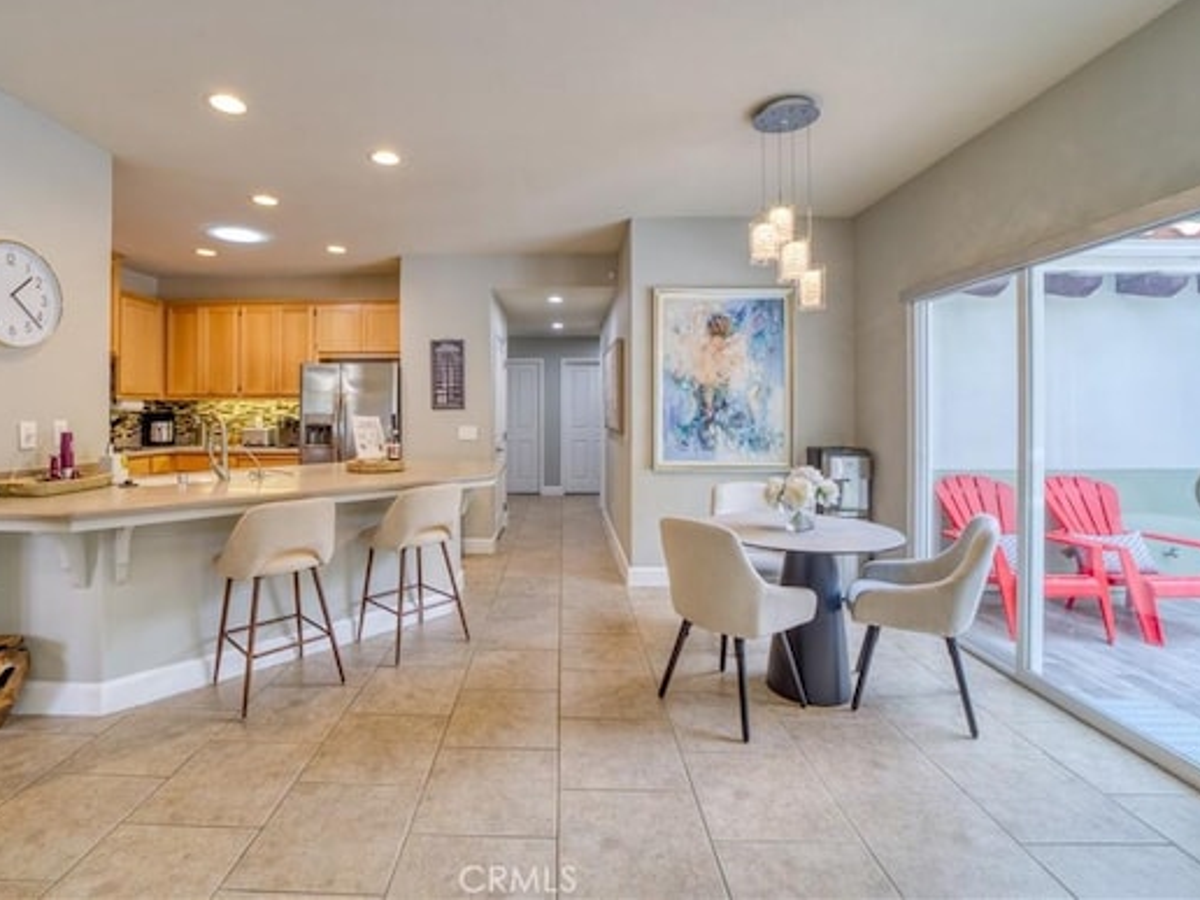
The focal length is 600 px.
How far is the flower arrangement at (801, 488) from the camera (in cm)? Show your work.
Opposite edges: (764, 495), (838, 486)
True span ~ 33.9 cm
Apparent span = sqrt((838 - 764)**2 + (495 - 486)**2) = 75 px
Distance = focal length * true span / apparent span = 600 * 33.9 / 75 = 271.2 cm
